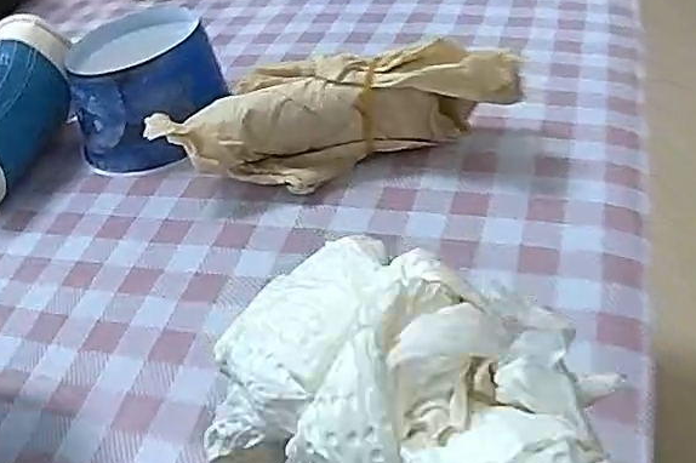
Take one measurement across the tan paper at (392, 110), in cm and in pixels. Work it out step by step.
True span ≈ 13.6 cm
Edge pixels: (184, 147), (521, 88)
Span in the image = sqrt((521 - 184)^2 + (147 - 88)^2) = 342 px
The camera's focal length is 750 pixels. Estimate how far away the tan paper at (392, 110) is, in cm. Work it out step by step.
Distance = focal length * true span / span in the image = 750 * 13.6 / 342 = 29.8 cm
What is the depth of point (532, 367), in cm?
10.6
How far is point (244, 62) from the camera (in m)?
0.392
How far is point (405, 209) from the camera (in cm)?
28.7
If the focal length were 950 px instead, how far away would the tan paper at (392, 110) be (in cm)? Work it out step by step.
Distance = focal length * true span / span in the image = 950 * 13.6 / 342 = 37.8 cm
